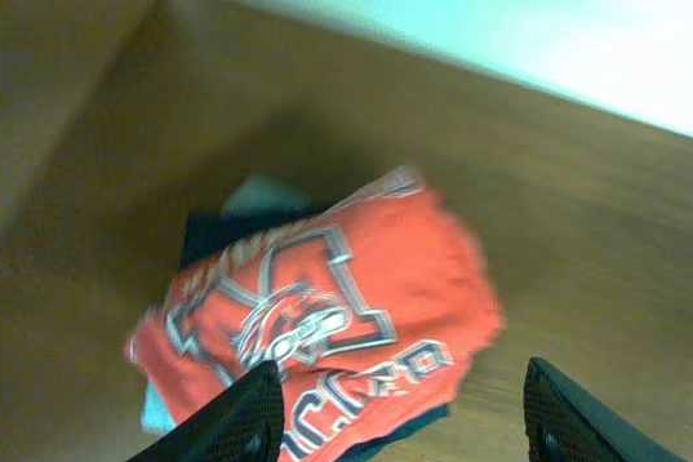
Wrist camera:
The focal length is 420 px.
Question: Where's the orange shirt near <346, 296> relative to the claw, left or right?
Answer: That's left.

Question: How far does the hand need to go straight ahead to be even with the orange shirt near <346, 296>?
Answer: Still 0.183 m.

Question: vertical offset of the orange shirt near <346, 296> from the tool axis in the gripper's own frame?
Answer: Move 0.103 m down.

